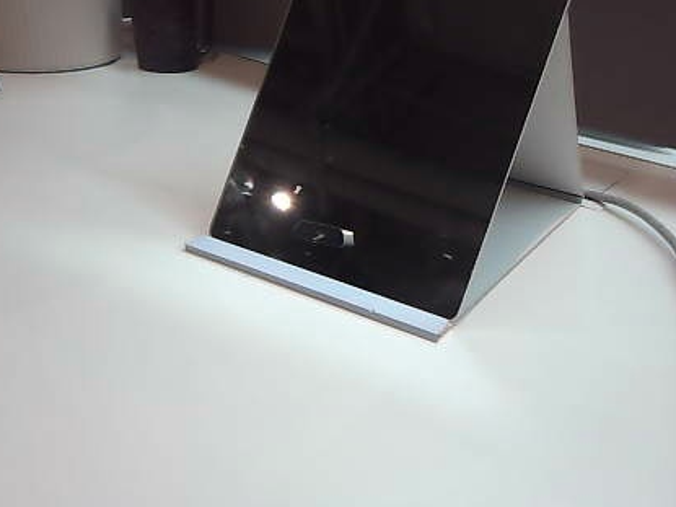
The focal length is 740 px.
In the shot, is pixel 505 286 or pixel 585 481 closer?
pixel 585 481

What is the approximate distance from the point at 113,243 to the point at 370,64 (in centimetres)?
21.2

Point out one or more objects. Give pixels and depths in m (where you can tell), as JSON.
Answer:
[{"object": "dark mug", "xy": [171, 23], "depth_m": 0.916}, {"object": "mirror", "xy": [404, 116]}, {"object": "white tabletop", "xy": [85, 403], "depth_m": 0.369}]

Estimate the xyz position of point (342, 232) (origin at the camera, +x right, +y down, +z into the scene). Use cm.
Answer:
(0.3, -1.4, 48.2)

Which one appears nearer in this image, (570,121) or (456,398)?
(456,398)

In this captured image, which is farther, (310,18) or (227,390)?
(310,18)

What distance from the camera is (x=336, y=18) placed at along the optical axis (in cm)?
51.1

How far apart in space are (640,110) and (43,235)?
0.527 metres

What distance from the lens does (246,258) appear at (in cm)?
49.9

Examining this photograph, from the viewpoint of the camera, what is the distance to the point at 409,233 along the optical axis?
18.12 inches

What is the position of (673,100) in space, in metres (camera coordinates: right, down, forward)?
(0.307, -0.141, 0.664)

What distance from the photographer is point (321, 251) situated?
1.591 ft

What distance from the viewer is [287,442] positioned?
1.133ft

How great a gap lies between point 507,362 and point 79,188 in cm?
37.2

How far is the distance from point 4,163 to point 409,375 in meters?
0.423

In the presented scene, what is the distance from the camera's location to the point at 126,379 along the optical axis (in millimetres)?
387

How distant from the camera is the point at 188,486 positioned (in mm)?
320

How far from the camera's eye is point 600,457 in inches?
13.34
